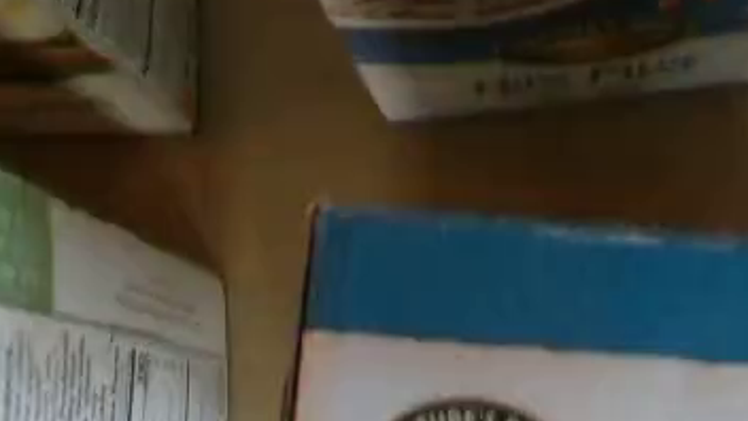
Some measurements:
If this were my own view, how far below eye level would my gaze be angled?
approximately 79 deg
